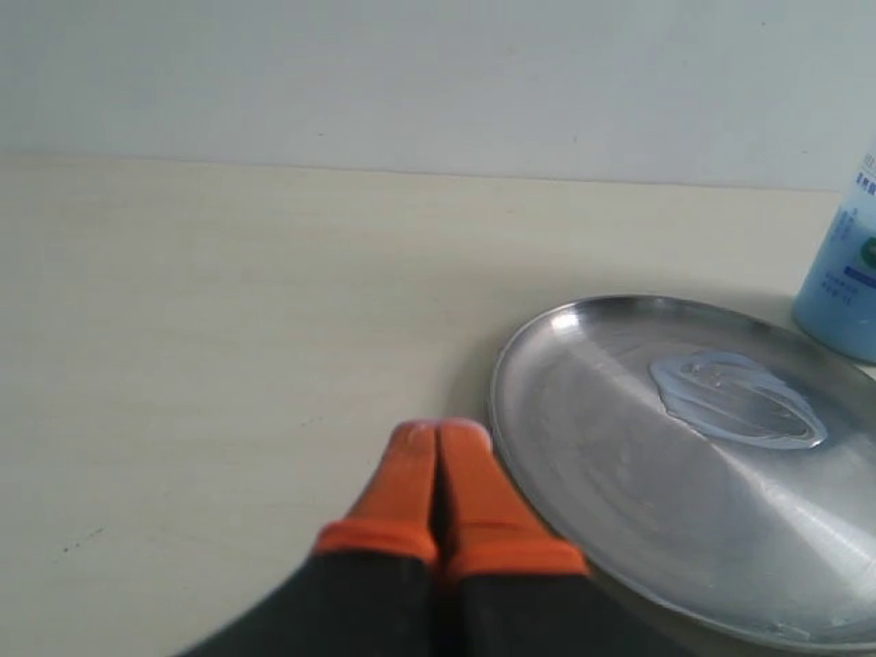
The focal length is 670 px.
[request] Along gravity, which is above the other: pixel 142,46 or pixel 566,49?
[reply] Pixel 566,49.
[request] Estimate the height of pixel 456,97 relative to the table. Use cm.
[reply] Approx. 7.9 cm.
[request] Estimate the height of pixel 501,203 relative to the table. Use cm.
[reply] Approx. 0.0 cm.
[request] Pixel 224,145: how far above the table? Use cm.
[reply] Approx. 1.8 cm.
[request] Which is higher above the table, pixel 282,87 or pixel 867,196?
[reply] Pixel 867,196.
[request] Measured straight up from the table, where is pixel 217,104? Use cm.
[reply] Approx. 5.8 cm.
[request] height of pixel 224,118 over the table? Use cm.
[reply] Approx. 4.5 cm.
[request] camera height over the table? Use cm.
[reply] Approx. 26.9 cm.
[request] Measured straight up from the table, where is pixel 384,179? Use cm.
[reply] Approx. 0.0 cm.
